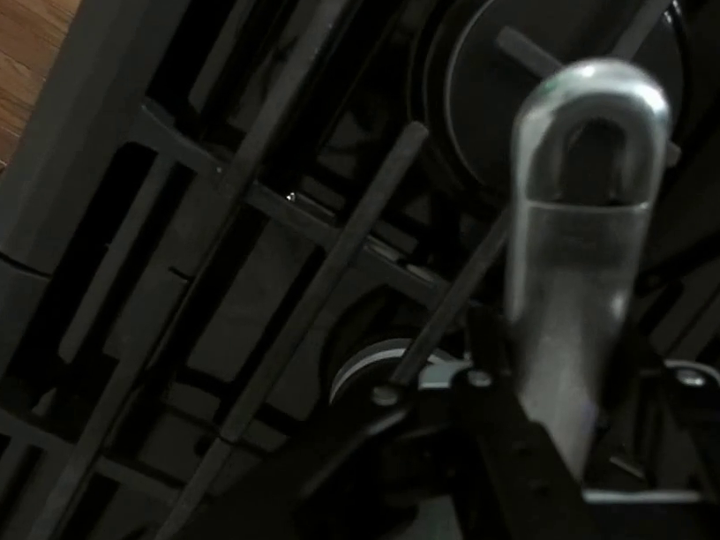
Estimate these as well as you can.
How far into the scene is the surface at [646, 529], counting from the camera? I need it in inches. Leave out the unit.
3.4
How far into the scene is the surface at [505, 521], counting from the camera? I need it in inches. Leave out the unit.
3.2
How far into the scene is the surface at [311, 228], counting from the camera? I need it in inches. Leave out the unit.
10.7
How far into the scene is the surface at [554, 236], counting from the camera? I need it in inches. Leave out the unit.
5.6
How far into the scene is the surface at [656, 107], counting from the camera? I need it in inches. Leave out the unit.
5.1
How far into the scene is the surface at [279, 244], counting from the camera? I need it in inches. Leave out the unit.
12.3
